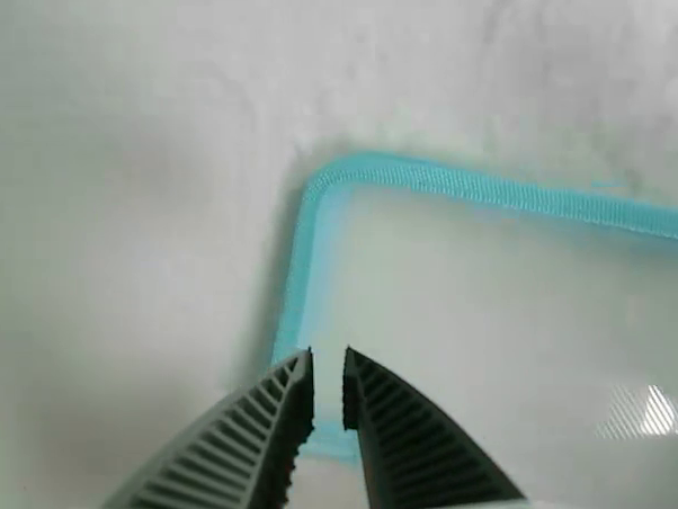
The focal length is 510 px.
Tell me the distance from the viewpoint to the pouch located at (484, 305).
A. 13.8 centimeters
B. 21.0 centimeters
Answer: B. 21.0 centimeters
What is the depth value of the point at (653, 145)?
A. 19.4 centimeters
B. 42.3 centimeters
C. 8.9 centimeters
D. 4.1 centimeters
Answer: A. 19.4 centimeters
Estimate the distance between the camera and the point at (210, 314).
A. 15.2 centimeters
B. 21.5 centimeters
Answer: B. 21.5 centimeters
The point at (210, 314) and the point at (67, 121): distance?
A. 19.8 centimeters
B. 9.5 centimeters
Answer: B. 9.5 centimeters
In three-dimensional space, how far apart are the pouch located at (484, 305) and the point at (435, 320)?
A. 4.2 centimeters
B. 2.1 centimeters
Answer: B. 2.1 centimeters
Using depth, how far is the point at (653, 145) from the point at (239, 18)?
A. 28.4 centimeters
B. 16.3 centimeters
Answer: B. 16.3 centimeters
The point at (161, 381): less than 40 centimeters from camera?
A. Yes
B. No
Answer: A. Yes
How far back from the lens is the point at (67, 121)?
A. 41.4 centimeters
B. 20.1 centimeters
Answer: B. 20.1 centimeters
